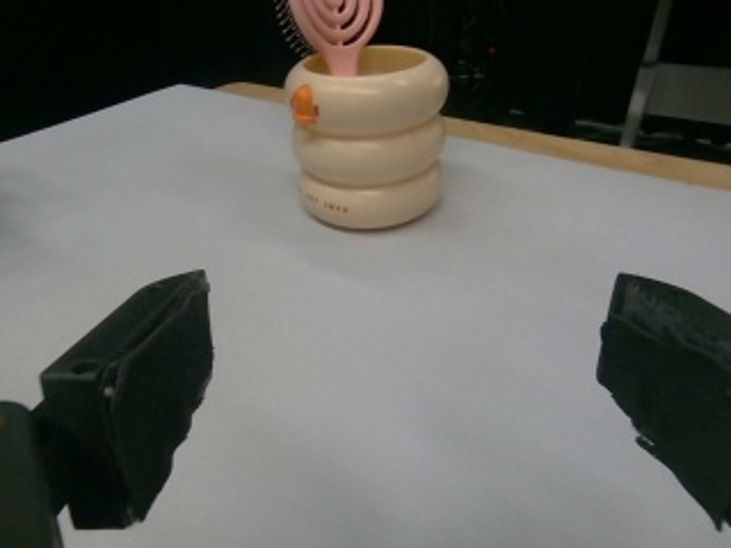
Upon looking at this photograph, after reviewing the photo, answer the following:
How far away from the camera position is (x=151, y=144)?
1.590ft

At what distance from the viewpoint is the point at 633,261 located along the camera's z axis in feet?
0.945

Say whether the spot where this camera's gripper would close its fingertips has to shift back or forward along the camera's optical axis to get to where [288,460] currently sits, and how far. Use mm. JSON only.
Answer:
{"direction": "forward", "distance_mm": 84}

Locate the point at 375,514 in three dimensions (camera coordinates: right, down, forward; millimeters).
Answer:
(4, 86, 177)

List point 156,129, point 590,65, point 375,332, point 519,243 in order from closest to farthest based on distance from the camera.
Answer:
point 375,332, point 519,243, point 156,129, point 590,65

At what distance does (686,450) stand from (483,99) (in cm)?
201.8

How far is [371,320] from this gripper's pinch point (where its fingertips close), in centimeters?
14.8

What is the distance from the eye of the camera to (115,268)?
31.1cm

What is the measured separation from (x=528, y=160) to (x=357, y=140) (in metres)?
0.180

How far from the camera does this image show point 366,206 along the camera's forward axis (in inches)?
12.30

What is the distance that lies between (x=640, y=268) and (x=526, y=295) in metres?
0.071

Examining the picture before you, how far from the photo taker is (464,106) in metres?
1.838

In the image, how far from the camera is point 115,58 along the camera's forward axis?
802mm

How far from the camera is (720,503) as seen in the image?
68 millimetres

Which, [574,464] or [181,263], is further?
[181,263]

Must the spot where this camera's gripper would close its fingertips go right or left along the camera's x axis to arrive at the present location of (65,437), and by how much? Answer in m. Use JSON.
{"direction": "left", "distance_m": 0.045}

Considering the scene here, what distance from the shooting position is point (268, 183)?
0.398 metres

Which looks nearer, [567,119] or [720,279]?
[720,279]

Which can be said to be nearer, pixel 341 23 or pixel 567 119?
pixel 341 23

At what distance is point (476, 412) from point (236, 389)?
0.107 meters

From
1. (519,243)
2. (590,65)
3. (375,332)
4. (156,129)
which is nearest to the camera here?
(375,332)

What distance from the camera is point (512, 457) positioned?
0.630ft

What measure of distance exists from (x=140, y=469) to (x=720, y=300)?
28.6 centimetres

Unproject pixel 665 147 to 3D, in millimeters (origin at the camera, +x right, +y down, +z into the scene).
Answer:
(1064, -450, 1770)

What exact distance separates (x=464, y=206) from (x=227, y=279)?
0.558 ft

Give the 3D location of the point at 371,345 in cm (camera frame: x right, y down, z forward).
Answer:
(0.3, 3.5, 24.5)

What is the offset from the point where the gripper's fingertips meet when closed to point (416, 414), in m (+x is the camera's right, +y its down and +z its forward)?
(0.015, 0.053, 0.098)
